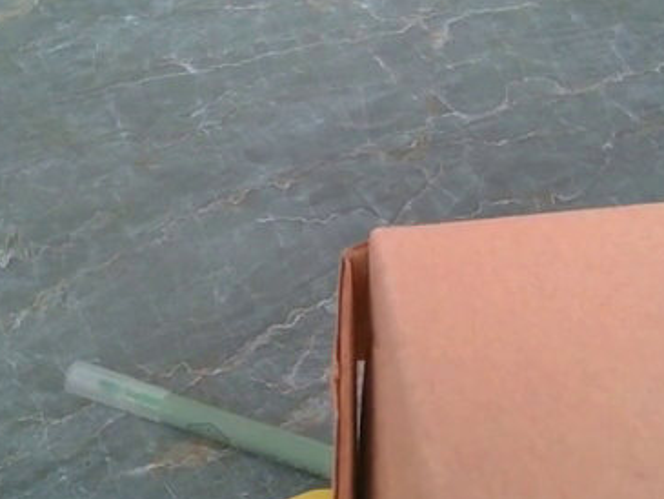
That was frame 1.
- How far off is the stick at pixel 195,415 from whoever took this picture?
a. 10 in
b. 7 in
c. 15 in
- a
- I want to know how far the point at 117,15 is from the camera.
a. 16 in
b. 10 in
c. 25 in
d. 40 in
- a
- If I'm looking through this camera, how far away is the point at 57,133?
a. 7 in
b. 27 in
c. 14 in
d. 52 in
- c
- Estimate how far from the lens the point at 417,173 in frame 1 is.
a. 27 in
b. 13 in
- b
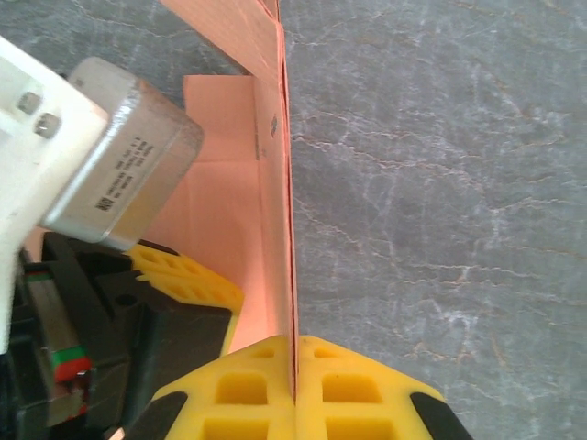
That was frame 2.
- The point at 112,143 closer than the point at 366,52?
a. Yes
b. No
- a
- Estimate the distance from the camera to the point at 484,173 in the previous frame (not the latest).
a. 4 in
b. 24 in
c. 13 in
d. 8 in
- c
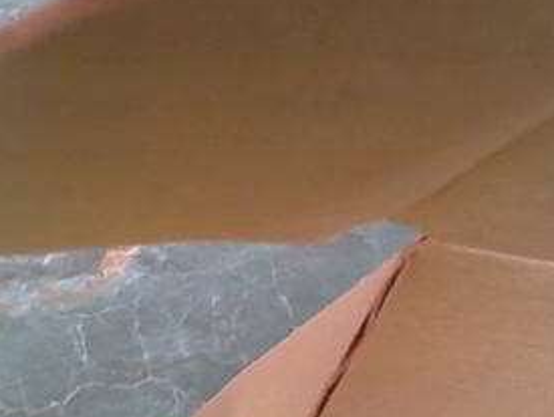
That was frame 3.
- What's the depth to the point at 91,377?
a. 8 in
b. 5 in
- a
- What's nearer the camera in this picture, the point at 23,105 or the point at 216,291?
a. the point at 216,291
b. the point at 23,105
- b
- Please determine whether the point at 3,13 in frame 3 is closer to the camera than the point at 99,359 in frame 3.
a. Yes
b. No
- b
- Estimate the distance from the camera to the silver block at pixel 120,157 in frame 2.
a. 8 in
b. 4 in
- b
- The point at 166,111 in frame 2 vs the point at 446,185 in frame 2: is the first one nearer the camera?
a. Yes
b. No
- a
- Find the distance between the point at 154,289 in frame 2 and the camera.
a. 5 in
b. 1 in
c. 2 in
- a
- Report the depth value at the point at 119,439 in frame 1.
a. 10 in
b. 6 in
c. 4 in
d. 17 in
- a
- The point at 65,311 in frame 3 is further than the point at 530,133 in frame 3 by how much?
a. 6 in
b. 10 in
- a
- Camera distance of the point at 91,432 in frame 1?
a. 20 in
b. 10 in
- b
